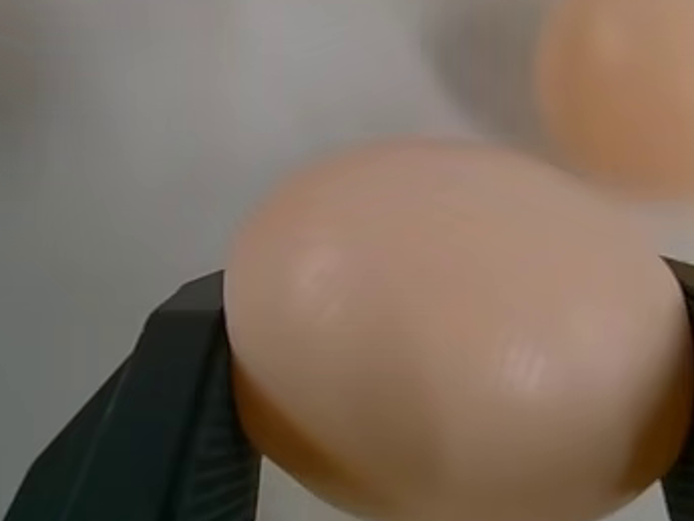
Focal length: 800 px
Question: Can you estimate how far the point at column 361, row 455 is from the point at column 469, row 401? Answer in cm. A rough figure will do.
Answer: 1

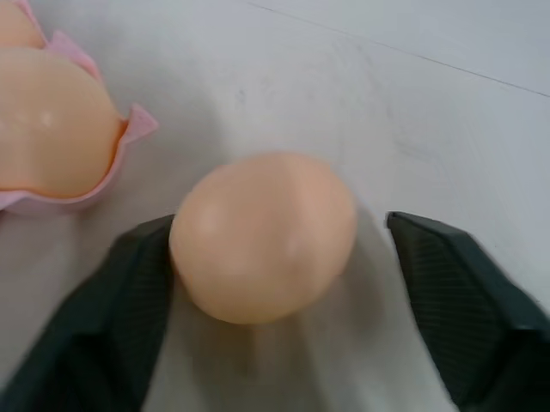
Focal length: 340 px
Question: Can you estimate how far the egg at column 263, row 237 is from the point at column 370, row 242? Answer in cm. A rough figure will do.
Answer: 5

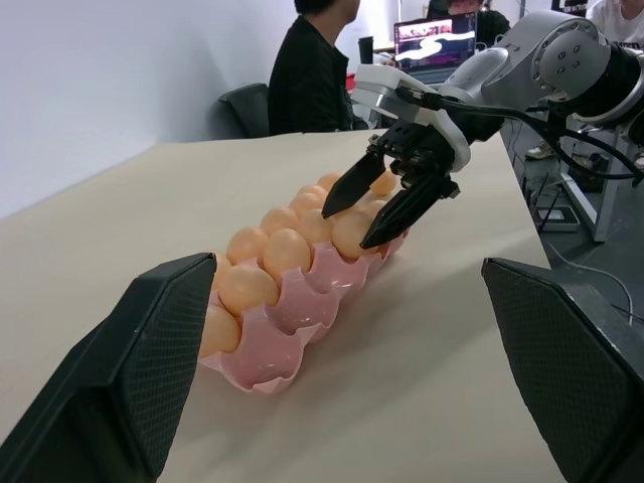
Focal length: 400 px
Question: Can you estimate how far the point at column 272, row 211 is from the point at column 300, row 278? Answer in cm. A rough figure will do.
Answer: 9

